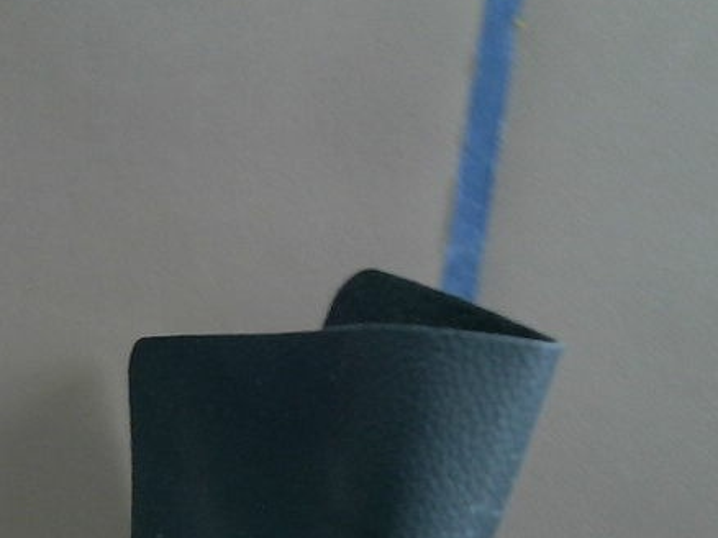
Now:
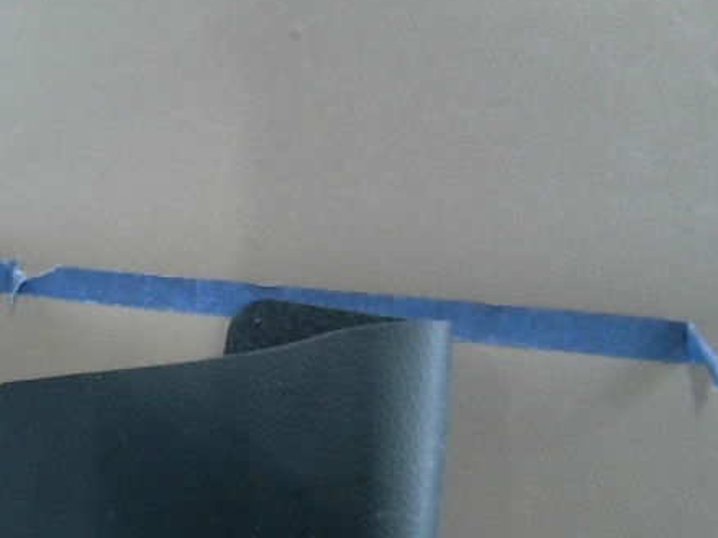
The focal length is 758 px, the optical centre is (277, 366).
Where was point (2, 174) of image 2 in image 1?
out of view
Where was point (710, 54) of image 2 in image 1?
out of view
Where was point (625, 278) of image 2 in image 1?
out of view
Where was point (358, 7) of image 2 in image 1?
out of view
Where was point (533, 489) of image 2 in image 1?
out of view
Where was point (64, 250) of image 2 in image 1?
out of view
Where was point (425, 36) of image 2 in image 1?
out of view
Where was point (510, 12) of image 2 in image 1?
out of view
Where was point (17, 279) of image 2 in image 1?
out of view
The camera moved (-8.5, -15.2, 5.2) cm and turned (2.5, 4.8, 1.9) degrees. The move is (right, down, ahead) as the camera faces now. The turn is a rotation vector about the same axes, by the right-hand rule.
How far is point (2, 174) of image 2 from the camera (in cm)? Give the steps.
In image 1: out of view, so can't triangulate
Estimated depth ≈ 23.0 cm
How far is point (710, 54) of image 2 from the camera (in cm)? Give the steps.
In image 1: out of view, so can't triangulate
Estimated depth ≈ 17.8 cm
